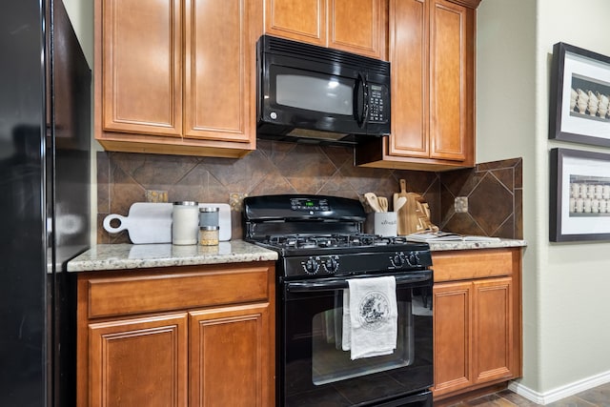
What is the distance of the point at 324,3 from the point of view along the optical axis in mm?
1873

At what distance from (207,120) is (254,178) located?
498mm

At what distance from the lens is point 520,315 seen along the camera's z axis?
2018 millimetres

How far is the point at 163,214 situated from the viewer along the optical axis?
1.82 metres

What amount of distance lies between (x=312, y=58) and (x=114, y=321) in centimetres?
145

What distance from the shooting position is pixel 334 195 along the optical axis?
7.37ft

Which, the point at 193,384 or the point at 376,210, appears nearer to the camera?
the point at 193,384

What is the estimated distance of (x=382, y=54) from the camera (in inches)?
80.4

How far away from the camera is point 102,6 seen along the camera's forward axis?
1478 millimetres

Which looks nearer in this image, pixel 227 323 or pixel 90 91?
pixel 227 323

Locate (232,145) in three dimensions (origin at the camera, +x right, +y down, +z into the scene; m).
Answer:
(-0.36, -0.28, 1.72)

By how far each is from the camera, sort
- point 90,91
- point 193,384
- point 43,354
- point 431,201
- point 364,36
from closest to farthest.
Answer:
1. point 43,354
2. point 193,384
3. point 90,91
4. point 364,36
5. point 431,201

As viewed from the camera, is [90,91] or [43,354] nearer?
[43,354]

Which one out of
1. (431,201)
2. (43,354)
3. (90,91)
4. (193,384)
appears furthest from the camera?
(431,201)

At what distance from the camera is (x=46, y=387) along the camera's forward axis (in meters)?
0.96

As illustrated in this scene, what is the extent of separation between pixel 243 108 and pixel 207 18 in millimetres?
433

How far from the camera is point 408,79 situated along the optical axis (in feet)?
6.96

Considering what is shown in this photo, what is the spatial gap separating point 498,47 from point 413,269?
1.55 meters

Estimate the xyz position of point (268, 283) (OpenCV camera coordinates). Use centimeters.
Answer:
(-15, 33, 144)

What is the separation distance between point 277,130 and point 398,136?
74 cm

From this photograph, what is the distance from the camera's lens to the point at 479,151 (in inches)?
90.9

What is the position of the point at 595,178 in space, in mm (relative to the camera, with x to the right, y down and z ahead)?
(1760, -150, 2131)

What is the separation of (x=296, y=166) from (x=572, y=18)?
72.9 inches
